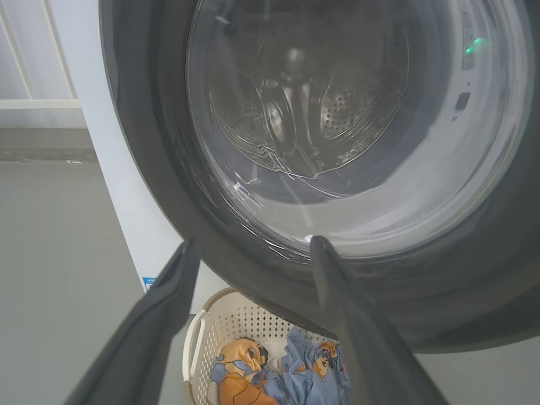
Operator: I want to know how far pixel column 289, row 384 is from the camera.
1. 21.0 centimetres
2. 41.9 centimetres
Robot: 2
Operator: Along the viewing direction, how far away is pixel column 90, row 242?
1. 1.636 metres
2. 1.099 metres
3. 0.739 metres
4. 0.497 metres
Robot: 3
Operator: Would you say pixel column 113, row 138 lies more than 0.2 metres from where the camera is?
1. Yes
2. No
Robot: 1
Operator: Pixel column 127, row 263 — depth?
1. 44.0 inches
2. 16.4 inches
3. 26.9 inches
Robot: 3
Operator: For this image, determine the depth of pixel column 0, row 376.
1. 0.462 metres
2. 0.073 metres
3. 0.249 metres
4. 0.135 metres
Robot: 1
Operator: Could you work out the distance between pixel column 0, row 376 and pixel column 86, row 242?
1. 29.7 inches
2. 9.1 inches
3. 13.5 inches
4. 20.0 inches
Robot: 3
